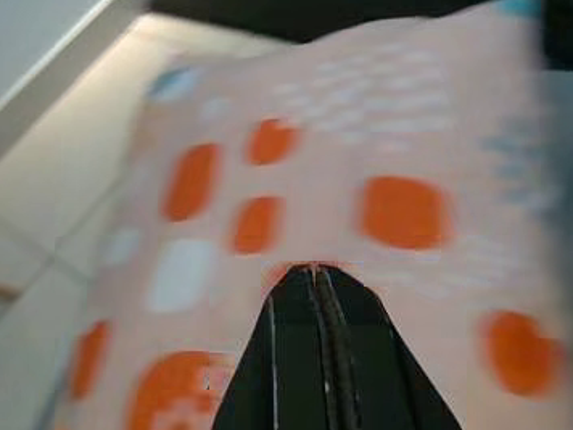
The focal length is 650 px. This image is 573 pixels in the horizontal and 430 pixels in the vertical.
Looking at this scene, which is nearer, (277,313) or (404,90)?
(277,313)

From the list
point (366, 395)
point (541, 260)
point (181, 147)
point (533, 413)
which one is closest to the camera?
point (366, 395)

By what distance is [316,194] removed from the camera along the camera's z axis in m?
0.399

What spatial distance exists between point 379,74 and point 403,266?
0.536 ft

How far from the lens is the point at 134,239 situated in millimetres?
443

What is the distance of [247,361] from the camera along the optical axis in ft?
0.294

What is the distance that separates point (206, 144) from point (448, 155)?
173mm

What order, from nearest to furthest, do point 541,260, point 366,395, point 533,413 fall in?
point 366,395, point 533,413, point 541,260

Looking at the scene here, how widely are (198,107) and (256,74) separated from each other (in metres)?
0.053

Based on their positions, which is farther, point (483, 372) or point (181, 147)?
point (181, 147)

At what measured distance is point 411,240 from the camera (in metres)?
0.365

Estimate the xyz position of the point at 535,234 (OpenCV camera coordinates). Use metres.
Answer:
(0.145, 0.011, 0.386)

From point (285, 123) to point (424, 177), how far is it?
0.111 m

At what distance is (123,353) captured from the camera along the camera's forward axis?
1.246 ft

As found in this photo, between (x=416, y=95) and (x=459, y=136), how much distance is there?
44mm

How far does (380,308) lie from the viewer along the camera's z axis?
0.094m

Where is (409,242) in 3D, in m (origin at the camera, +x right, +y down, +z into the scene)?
(0.068, 0.015, 0.364)

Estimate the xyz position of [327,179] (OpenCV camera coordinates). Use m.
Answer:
(0.025, -0.022, 0.405)

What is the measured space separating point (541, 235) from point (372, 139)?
11.7 cm

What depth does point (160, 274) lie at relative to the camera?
0.407m

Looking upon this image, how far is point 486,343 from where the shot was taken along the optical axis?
1.083ft

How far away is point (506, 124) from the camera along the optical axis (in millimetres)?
425

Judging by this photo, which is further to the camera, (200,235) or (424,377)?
(200,235)
